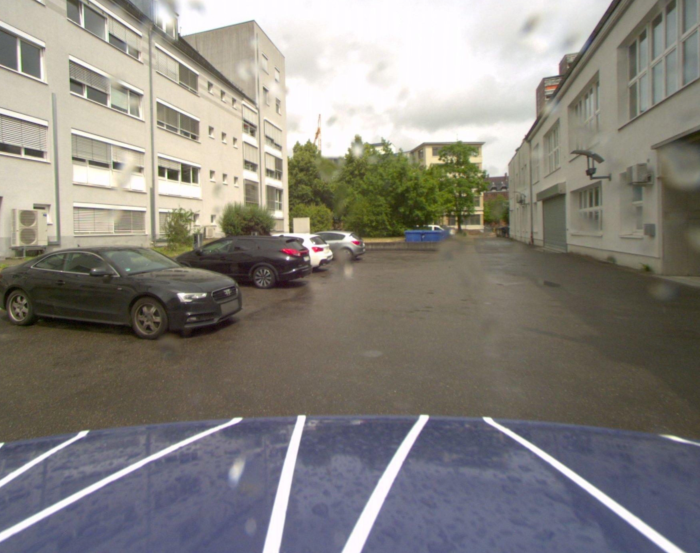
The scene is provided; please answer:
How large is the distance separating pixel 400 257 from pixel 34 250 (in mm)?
16332

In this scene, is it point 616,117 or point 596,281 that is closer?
point 596,281

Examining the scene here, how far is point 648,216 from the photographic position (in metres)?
11.5

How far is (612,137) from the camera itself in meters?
13.8

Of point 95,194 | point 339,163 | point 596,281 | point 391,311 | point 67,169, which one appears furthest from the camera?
point 339,163

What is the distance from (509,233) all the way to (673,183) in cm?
4071

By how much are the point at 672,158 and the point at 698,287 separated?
3.43 meters

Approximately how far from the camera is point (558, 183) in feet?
72.7

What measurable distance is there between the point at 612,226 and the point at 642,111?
395 centimetres

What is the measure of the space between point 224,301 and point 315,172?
42.0m

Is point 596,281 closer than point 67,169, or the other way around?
point 596,281

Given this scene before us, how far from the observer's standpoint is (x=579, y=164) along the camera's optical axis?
58.5 feet

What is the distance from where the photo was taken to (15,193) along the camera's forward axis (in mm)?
11084

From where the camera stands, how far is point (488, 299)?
8595 mm

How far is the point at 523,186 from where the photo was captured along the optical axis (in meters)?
35.0

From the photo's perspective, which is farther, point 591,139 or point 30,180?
point 591,139

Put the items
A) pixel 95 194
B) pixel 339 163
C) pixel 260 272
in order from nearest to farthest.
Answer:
pixel 260 272 < pixel 95 194 < pixel 339 163

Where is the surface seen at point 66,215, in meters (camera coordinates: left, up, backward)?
(11.53, 2.42, -13.05)

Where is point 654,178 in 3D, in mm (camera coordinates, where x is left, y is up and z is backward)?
(-8196, 2779, -10965)

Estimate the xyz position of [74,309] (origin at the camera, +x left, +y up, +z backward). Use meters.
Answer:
(4.34, -0.52, -5.22)

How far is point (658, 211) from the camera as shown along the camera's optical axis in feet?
35.8

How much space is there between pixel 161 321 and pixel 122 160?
15.0 meters

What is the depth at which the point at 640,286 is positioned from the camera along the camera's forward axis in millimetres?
9807
